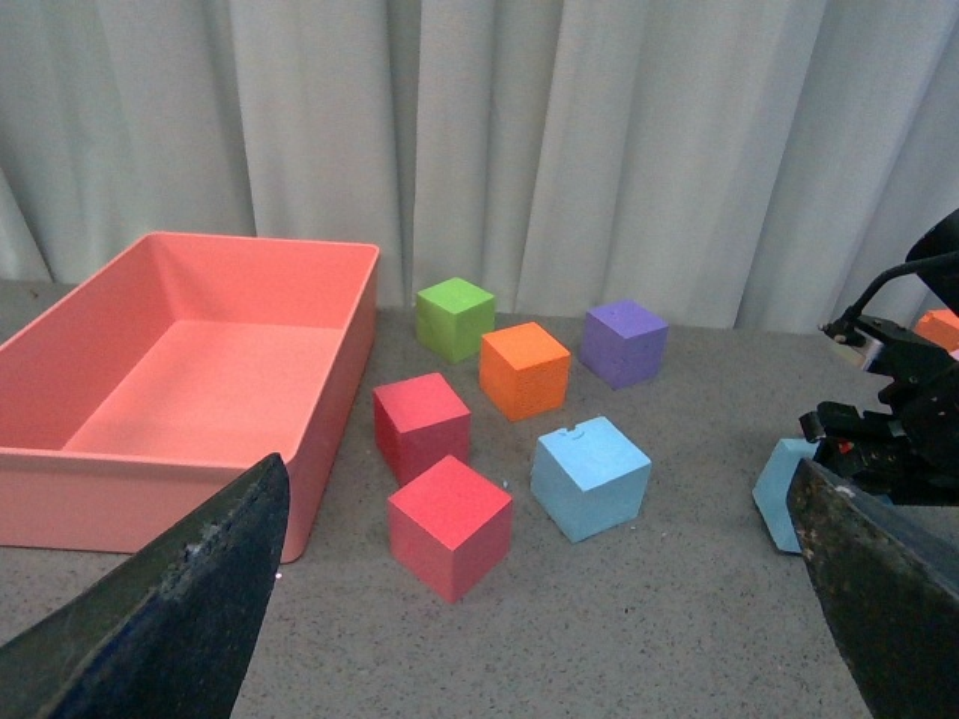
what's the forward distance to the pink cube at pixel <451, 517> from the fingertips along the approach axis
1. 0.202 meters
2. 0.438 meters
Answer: 1
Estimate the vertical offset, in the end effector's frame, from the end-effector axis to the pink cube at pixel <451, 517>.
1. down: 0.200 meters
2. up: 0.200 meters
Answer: 1
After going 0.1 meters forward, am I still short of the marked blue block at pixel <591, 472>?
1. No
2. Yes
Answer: 2
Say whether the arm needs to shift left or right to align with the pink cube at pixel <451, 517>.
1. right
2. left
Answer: 2
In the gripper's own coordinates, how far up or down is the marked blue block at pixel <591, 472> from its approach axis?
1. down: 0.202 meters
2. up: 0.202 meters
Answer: 1
